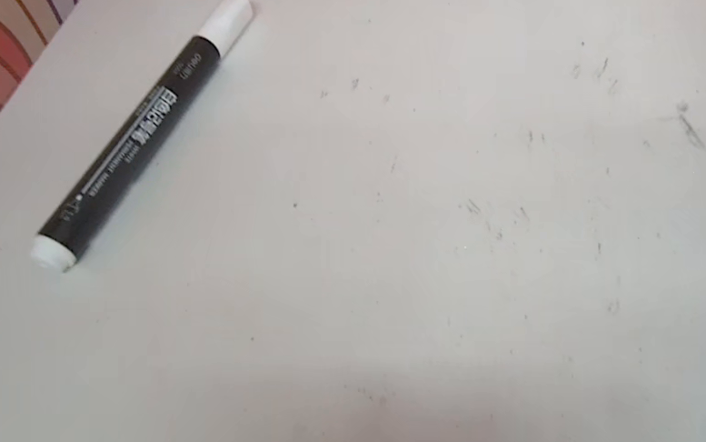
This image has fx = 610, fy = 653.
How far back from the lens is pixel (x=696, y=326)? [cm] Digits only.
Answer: 17.1
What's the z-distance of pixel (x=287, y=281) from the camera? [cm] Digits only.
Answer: 22.0
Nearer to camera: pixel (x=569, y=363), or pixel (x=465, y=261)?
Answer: pixel (x=569, y=363)
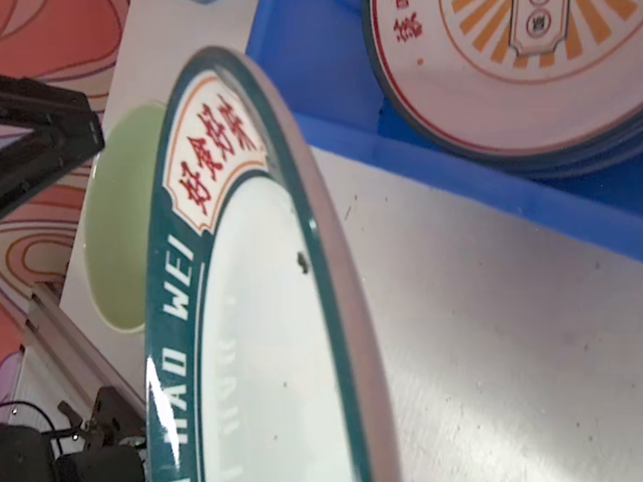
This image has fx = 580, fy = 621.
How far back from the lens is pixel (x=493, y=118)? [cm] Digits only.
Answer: 26.3
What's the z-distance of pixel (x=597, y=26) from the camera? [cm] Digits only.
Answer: 23.7
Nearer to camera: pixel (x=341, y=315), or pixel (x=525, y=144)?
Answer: pixel (x=341, y=315)
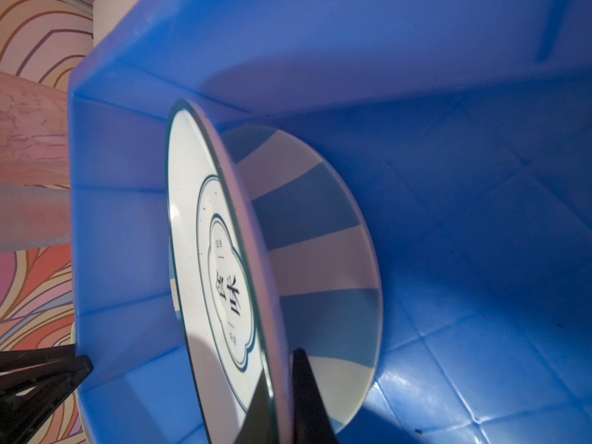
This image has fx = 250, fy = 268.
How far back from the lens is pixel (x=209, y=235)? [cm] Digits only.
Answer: 16.9
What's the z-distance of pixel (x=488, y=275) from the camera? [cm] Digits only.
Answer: 10.5
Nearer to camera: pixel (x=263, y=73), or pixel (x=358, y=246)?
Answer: pixel (x=263, y=73)
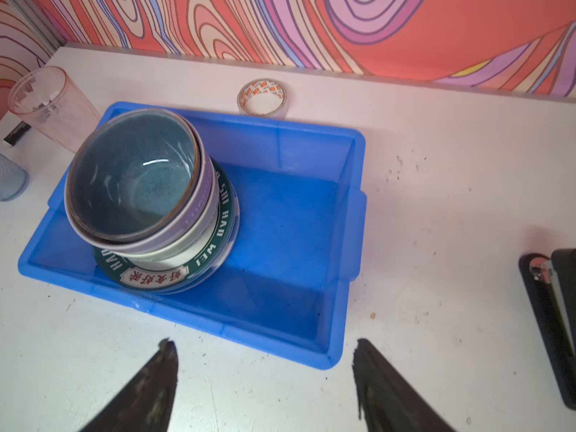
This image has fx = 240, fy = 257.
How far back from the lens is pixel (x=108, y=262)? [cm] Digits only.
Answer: 29.3
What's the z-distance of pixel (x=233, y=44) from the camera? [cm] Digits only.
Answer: 50.1
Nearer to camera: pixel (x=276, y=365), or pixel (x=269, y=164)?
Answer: pixel (x=276, y=365)
